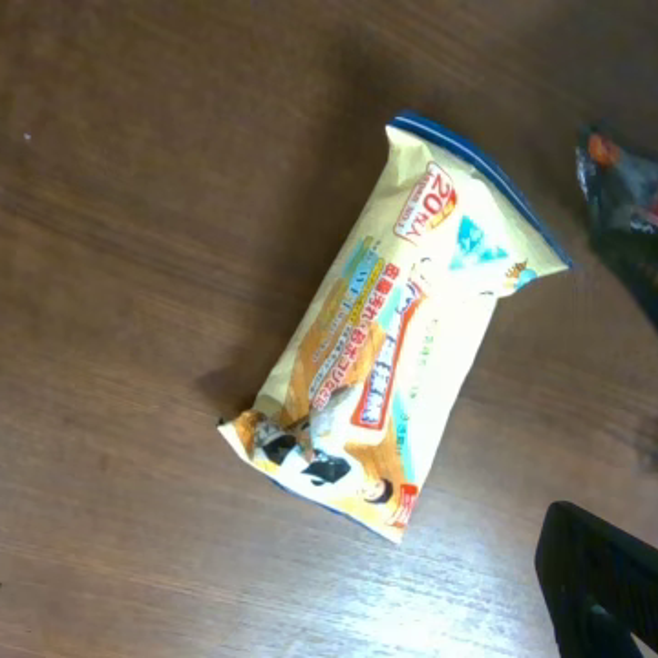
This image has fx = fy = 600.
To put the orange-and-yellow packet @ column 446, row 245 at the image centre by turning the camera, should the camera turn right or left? right
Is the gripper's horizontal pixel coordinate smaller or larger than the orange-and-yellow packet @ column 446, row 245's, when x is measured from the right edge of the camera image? larger
